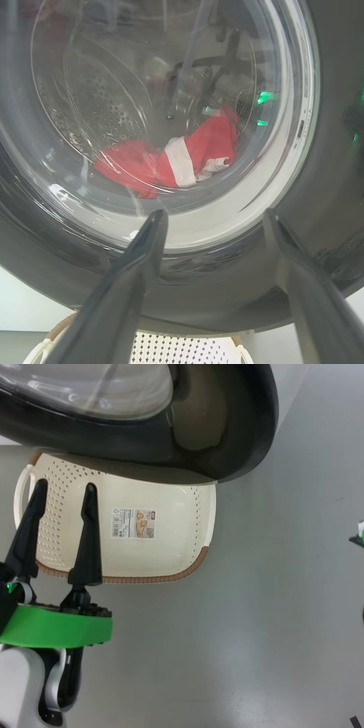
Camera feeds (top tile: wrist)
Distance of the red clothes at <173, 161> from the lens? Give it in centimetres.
Approximately 41.3 centimetres
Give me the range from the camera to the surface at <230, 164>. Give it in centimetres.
Approximately 36.8 centimetres
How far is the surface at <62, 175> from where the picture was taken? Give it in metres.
Approximately 0.360 metres
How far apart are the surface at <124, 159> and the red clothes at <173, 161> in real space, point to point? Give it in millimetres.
Approximately 78 millimetres
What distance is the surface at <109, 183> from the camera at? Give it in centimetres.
Approximately 38.7 centimetres
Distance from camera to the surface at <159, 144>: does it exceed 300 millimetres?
Yes
